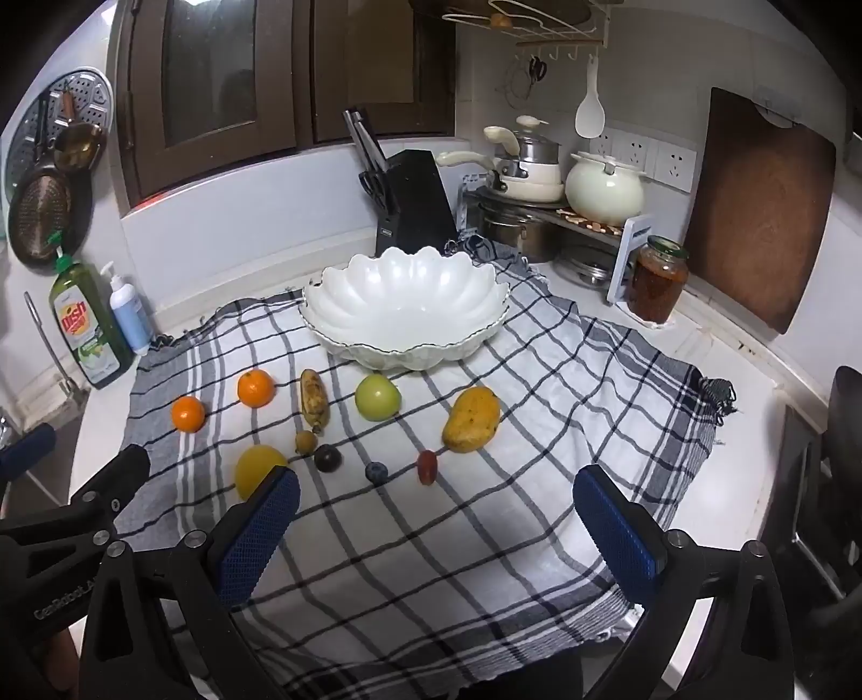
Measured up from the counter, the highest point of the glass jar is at 14 cm.
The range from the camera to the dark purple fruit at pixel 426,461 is 30 cm.
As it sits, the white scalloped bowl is 7 cm tall.
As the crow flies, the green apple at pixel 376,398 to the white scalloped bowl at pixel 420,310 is 22 cm.
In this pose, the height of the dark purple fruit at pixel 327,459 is 2 cm.
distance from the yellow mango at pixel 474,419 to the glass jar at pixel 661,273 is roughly 43 cm
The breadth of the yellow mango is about 5 cm.
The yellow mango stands 4 cm high.
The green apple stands 4 cm high.
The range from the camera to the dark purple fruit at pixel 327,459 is 29 cm.
